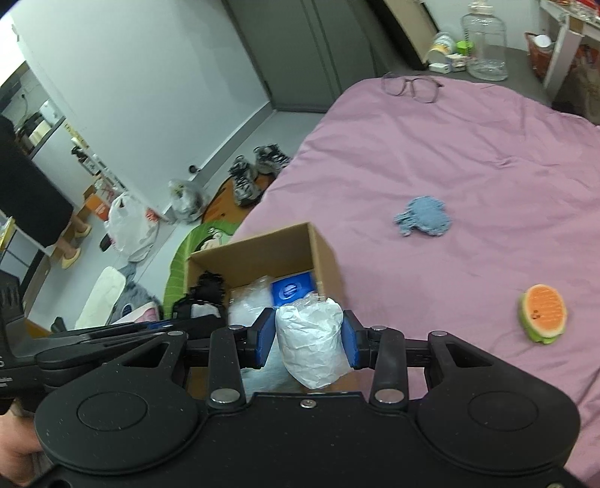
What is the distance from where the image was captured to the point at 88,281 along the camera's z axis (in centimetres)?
124.4

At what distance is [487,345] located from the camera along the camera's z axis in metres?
0.22

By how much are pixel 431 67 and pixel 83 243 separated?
7.127 feet

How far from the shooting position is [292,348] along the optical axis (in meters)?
0.12

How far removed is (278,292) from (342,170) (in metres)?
0.21

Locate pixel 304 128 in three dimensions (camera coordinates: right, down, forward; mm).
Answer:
(-18, -598, 1324)

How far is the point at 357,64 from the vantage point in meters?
1.01

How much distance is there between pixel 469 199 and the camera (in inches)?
12.60

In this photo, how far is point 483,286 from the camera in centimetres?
25.7

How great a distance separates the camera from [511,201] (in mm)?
295

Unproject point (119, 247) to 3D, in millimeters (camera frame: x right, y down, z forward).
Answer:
(-883, -3, 1093)

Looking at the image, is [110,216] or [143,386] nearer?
[143,386]

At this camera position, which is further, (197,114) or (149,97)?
(197,114)

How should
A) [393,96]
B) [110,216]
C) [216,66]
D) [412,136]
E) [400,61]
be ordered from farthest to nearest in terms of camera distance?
1. [216,66]
2. [110,216]
3. [400,61]
4. [393,96]
5. [412,136]

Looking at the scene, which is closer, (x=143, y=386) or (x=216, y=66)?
(x=143, y=386)

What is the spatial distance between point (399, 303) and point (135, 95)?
122.7cm

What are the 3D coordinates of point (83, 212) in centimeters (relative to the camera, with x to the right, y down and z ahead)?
(-170.7, -26.7, 161.2)

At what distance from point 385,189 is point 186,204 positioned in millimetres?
953

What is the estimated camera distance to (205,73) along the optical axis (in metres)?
1.09

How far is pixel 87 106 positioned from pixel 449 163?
120.2cm

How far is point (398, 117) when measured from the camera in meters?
0.43

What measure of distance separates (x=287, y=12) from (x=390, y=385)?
1368mm

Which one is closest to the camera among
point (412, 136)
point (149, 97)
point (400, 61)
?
point (412, 136)
